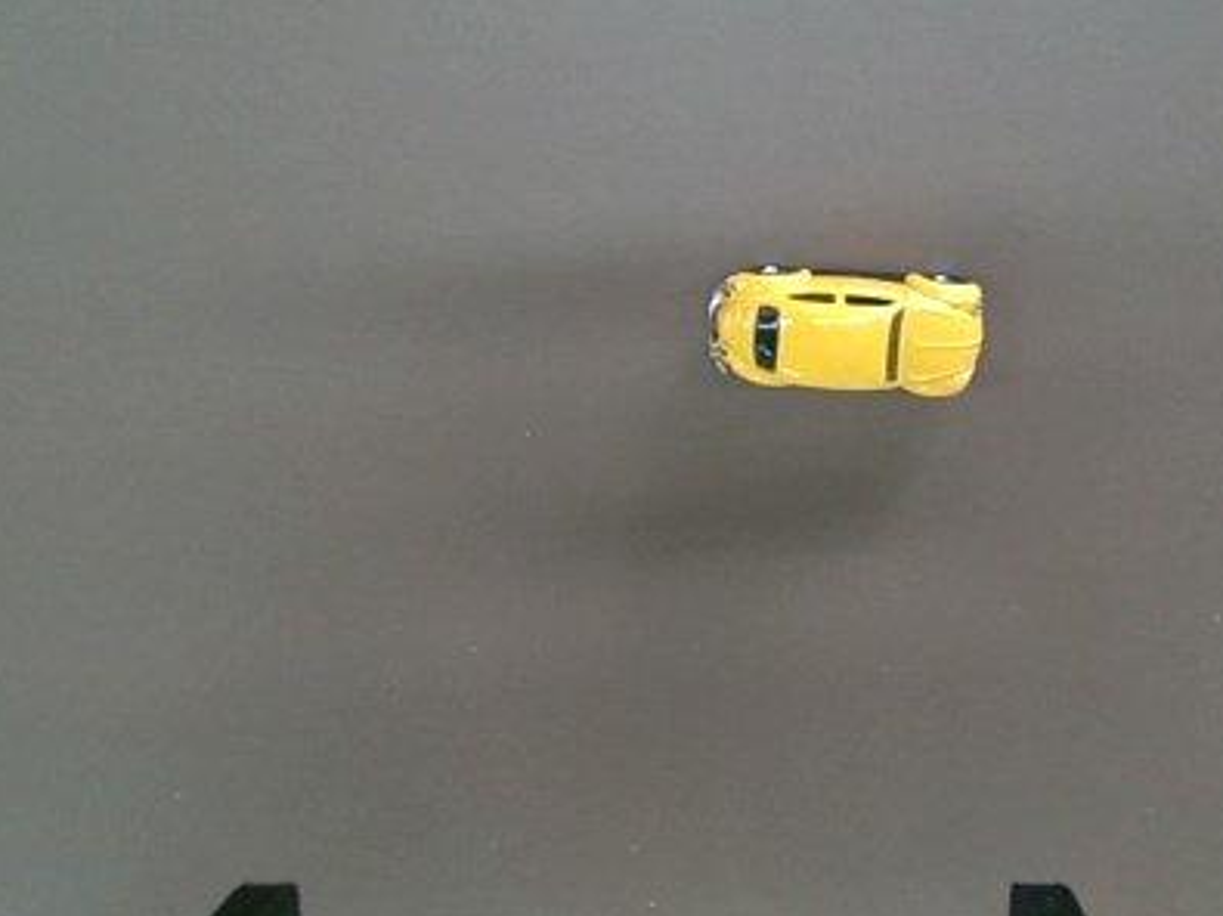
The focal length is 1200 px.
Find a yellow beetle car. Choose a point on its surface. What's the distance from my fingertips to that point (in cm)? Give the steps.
Where the fingertips would meet: at (658, 903), depth ≈ 16.4 cm
Yellow beetle car: at (825, 329), depth ≈ 46.5 cm
Ahead = object depth - fingertip depth = 46.5 - 16.4 = 30.1 cm
Right of the fingertips ≈ 4.6 cm
Down from the fingertips ≈ -10.9 cm
Total distance = √(ahead² + right² + down²) = √(30.1² + 4.6² + (-10.9)²) = 32.3 cm
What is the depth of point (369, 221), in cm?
48.8
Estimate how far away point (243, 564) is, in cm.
54.5
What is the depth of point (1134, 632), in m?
0.544
